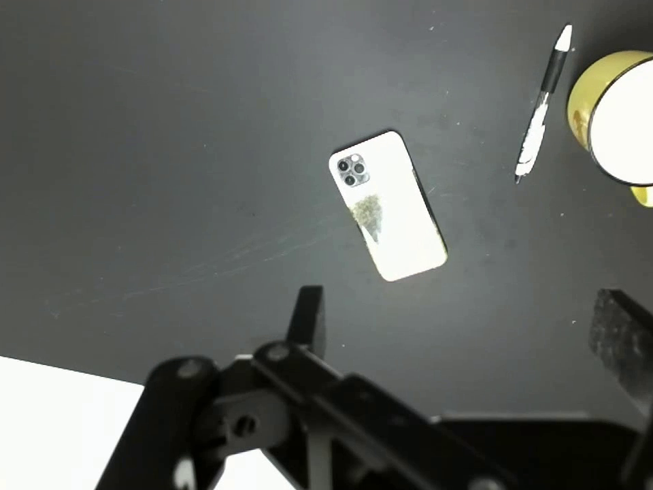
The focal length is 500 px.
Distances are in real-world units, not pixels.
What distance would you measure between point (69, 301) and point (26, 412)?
22.6cm

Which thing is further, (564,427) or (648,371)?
(648,371)

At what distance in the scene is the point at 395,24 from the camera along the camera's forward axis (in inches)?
16.82

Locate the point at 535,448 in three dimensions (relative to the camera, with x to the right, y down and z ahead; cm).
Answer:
(3.7, 3.6, 8.5)

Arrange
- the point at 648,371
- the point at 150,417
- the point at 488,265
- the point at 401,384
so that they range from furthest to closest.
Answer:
the point at 401,384, the point at 488,265, the point at 648,371, the point at 150,417

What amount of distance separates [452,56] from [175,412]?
0.41 meters

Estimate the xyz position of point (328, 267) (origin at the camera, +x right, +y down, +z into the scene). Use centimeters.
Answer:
(0.3, 2.5, 54.8)

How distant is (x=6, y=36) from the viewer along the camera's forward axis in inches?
19.42

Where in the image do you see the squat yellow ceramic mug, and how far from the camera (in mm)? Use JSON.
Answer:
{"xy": [651, 118], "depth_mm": 341}

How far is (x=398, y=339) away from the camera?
57.5 centimetres

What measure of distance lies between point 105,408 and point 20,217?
0.28 m

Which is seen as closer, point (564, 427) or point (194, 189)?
point (564, 427)

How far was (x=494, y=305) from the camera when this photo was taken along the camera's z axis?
53.4cm

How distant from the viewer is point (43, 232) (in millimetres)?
590

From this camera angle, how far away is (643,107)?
1.113 feet

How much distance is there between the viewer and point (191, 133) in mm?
504

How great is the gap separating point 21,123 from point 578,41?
0.54 meters

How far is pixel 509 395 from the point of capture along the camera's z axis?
58.5cm
